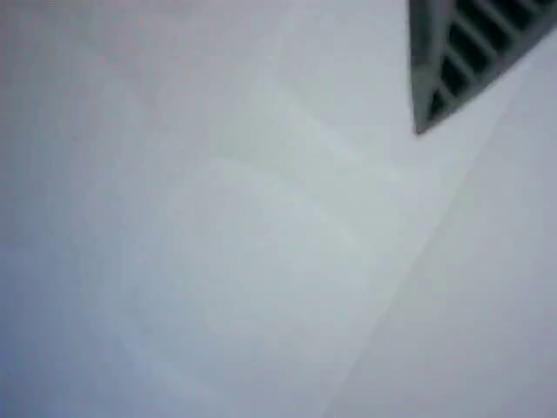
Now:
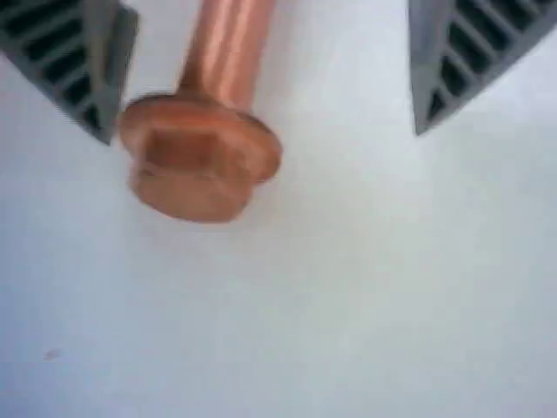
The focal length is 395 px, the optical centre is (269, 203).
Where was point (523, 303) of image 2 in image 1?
out of view
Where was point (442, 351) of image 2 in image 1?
out of view
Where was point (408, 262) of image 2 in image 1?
out of view
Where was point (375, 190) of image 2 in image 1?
out of view
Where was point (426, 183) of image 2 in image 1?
out of view
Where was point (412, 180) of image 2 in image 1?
out of view
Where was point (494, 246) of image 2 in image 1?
out of view
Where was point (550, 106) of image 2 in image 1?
out of view
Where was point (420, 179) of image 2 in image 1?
out of view
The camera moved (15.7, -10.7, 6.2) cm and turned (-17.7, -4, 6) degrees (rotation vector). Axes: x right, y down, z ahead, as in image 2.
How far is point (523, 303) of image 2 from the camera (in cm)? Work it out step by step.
Match in image 1: out of view, so can't triangulate
Depth ≈ 13.3 cm
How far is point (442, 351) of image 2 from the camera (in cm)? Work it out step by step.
Match in image 1: out of view, so can't triangulate
Depth ≈ 14.1 cm
